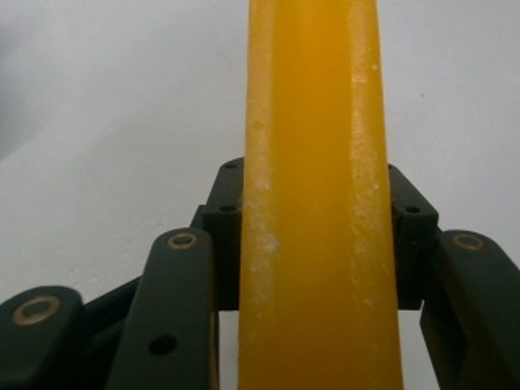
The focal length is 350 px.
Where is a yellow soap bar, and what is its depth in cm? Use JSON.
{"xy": [319, 342], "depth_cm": 6.8}
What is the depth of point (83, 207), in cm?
17.0
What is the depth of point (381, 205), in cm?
7.6
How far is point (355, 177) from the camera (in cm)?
7.7
